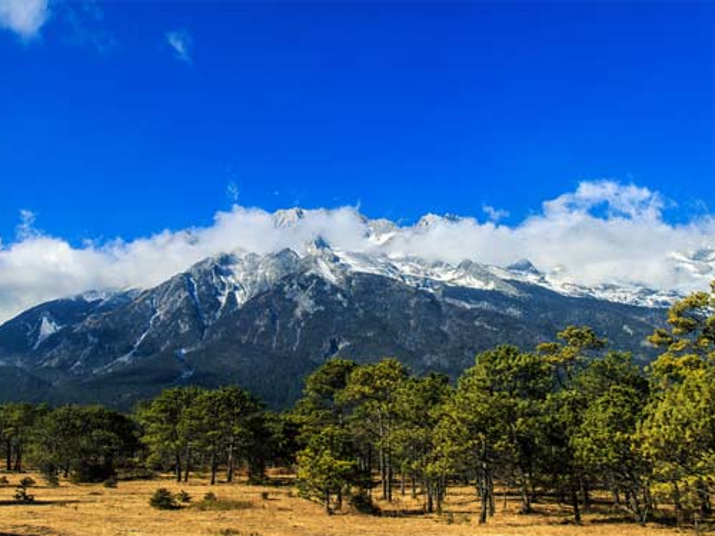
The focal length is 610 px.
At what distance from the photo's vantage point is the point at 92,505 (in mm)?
51665

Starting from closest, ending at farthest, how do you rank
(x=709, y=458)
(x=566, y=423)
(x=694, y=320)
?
1. (x=709, y=458)
2. (x=566, y=423)
3. (x=694, y=320)

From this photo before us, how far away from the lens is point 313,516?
48.9 meters

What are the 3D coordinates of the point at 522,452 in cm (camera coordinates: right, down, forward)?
(1334, 1496, 5007)

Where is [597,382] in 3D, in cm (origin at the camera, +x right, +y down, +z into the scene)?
(2569, 1232, 6681)

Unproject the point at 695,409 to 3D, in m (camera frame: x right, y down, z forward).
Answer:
(18.46, 7.75, 34.21)

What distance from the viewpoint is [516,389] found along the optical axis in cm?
6033

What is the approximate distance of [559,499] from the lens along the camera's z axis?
6133 centimetres

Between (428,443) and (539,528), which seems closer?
(539,528)

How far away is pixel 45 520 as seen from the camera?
4027 cm

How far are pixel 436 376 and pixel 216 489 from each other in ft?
102

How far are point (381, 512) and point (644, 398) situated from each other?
26.8 metres

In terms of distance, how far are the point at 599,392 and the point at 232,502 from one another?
129 feet

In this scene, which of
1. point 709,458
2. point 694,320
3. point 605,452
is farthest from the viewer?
point 694,320

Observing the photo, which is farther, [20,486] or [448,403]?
[20,486]

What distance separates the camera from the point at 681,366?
196ft

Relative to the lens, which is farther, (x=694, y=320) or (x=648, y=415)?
(x=694, y=320)

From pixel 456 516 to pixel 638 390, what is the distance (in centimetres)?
2602

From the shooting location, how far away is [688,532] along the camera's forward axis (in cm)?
4178

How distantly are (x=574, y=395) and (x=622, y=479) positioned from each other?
974cm

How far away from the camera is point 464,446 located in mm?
47242

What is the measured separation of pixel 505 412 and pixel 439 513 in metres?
11.0

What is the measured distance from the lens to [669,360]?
63702 millimetres
